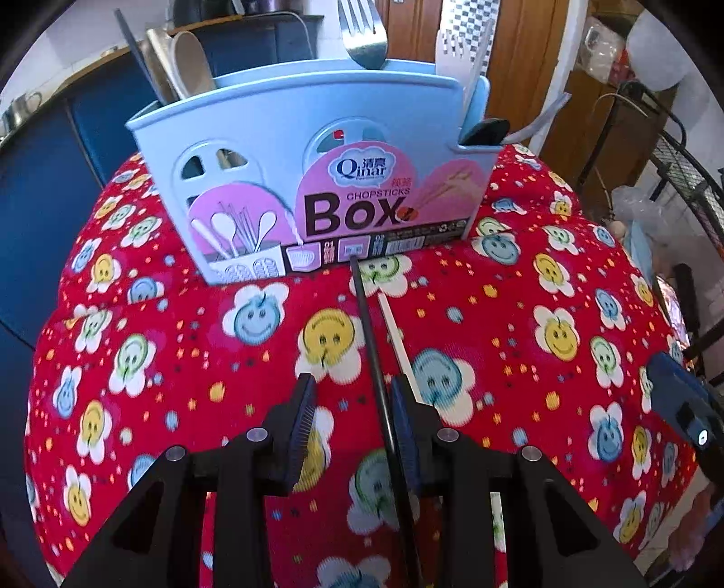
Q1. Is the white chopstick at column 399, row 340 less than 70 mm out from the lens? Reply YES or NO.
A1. NO

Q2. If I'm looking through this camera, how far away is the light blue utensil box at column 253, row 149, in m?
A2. The camera is separated from the light blue utensil box at column 253, row 149 by 0.093 m.

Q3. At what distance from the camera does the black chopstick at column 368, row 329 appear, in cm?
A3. The distance between the lens and the black chopstick at column 368, row 329 is 13.7 cm.

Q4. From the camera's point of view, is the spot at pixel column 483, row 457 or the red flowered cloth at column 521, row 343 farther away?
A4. From the camera's viewpoint, the farther of the red flowered cloth at column 521, row 343 and the spot at pixel column 483, row 457 is the red flowered cloth at column 521, row 343.

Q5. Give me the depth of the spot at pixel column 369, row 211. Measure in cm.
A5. From the viewpoint of this photo, the spot at pixel column 369, row 211 is 13.6 cm away.

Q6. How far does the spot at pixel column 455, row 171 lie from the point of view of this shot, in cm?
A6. From the viewpoint of this photo, the spot at pixel column 455, row 171 is 12.9 cm away.

